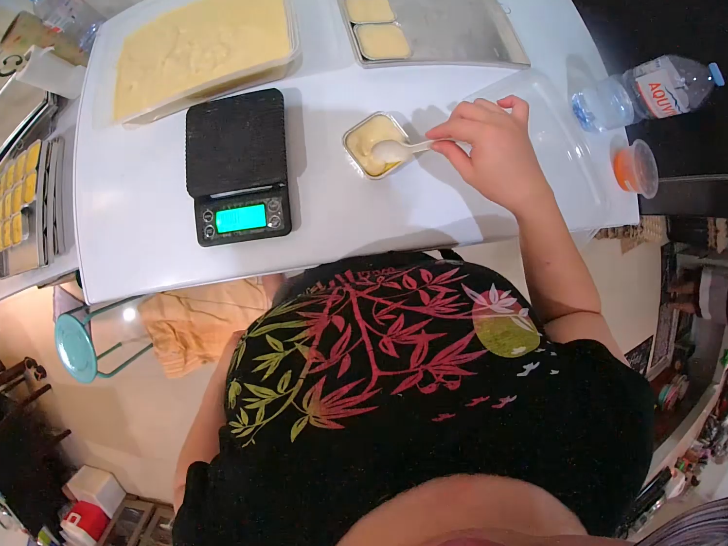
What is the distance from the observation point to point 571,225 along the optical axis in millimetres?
445

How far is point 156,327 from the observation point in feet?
3.785

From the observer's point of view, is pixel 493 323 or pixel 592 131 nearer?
pixel 493 323

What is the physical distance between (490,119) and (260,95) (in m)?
0.272

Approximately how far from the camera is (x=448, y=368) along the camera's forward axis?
18.9 cm

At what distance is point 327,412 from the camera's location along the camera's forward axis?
18.3cm

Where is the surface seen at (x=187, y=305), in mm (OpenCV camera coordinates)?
(-775, 140, 1148)

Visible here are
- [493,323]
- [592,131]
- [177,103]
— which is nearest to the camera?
[493,323]

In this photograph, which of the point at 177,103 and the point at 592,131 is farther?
the point at 592,131

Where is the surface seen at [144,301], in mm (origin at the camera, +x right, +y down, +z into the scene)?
(-1012, 129, 1108)

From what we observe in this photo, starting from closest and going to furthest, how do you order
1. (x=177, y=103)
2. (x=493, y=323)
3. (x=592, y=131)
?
1. (x=493, y=323)
2. (x=177, y=103)
3. (x=592, y=131)

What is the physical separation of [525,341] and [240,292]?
3.726ft

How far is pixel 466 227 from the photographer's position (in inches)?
15.67

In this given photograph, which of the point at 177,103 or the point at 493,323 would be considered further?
the point at 177,103

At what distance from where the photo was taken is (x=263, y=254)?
1.238 ft

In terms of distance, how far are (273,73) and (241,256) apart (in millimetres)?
244

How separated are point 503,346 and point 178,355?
1.397m

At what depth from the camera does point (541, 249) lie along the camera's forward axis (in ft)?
0.855

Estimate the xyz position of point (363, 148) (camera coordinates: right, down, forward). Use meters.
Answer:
(0.000, -0.150, 0.338)

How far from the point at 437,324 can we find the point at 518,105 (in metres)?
0.227

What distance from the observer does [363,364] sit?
0.203 m

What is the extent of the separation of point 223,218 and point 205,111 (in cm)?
14.8

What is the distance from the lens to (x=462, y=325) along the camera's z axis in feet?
0.691
